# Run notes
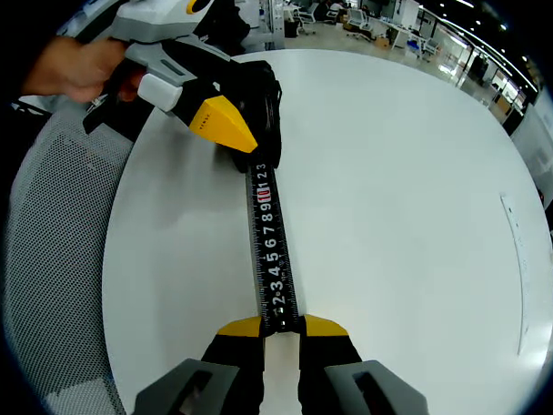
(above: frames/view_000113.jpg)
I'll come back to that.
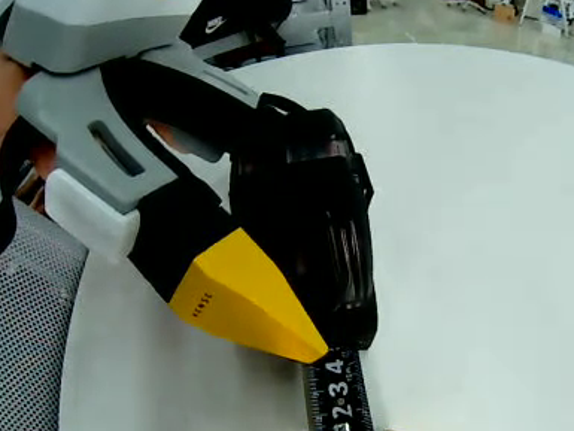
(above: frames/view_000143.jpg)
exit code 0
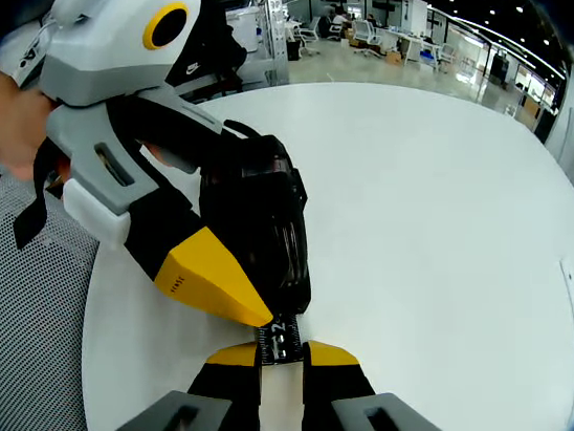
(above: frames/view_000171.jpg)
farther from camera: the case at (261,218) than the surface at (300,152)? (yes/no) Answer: No.
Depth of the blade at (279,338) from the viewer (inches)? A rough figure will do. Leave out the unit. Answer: 4
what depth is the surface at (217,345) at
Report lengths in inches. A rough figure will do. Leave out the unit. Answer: 5
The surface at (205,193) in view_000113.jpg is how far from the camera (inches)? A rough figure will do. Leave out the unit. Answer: 7
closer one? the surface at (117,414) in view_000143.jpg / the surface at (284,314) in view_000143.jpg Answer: surface at (284,314) in view_000143.jpg
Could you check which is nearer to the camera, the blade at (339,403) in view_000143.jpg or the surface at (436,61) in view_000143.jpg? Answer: blade at (339,403) in view_000143.jpg
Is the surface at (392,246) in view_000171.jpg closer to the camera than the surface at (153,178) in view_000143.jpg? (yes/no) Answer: No.
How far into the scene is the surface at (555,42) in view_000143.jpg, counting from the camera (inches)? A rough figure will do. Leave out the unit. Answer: 79
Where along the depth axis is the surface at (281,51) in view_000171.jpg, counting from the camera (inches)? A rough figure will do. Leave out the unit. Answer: 29
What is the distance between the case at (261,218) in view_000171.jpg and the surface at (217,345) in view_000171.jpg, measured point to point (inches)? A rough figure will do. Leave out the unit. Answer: 4
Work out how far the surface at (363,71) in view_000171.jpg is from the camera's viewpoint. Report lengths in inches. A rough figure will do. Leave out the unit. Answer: 91
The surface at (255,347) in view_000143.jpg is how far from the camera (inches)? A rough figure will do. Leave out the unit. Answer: 4
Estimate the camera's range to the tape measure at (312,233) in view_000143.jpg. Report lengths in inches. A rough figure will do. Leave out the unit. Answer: 4
